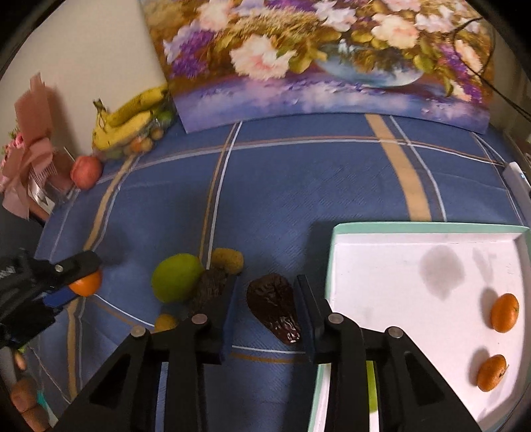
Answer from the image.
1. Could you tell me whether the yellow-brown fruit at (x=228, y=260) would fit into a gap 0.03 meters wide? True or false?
true
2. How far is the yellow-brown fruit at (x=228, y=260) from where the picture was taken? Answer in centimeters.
roughly 16.1 centimeters
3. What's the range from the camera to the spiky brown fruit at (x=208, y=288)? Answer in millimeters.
roughly 143 millimeters
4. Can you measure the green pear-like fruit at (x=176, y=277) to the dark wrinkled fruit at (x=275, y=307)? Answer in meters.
roughly 0.082 meters
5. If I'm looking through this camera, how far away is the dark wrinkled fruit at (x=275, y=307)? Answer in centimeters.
roughly 13.2 centimeters
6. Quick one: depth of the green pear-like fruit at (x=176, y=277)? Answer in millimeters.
roughly 149 millimeters
